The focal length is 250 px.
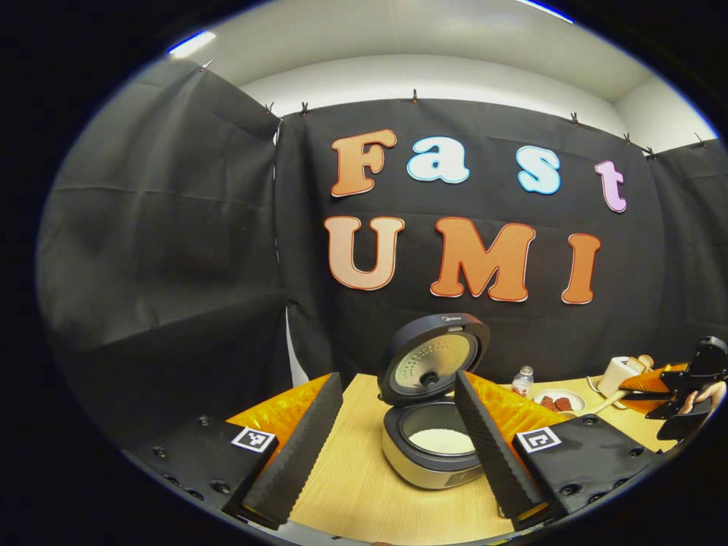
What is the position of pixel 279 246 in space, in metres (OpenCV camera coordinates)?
(-0.377, -0.134, 1.024)

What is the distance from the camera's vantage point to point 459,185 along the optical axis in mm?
779

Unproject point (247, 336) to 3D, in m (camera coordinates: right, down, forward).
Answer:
(-0.445, 0.264, 0.810)

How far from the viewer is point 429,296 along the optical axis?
84.7 cm

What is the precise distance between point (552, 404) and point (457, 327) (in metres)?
0.606

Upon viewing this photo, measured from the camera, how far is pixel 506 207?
0.732 m

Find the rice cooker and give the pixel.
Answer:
(432, 448)

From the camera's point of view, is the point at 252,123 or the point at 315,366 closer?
the point at 252,123

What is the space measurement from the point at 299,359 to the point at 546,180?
140.9 centimetres

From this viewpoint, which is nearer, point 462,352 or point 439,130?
point 462,352

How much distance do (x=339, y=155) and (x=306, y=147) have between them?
7.66 inches

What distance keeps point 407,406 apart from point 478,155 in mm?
957

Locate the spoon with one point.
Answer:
[602,402]

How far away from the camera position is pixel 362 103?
33.78 inches

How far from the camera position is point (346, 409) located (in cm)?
66.4

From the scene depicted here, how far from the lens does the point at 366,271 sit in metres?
0.924

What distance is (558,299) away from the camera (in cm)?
68.9

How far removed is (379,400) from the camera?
0.716m
